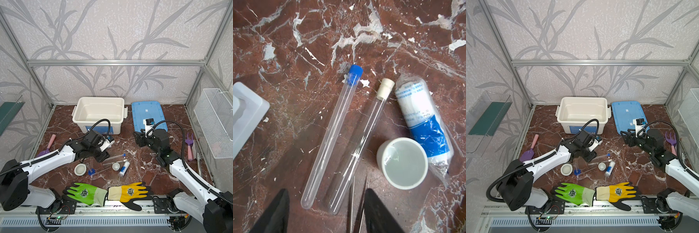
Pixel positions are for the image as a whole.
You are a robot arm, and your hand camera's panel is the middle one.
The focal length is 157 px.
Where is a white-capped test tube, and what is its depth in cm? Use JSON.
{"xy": [360, 143], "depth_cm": 18.9}
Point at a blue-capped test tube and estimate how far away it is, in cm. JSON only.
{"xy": [331, 136], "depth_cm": 18.6}
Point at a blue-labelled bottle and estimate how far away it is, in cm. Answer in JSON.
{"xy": [421, 119], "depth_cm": 16.5}
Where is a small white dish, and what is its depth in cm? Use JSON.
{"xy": [403, 163], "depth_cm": 16.6}
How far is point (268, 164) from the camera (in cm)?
18.2
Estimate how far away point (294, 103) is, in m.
0.190
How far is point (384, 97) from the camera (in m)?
0.183
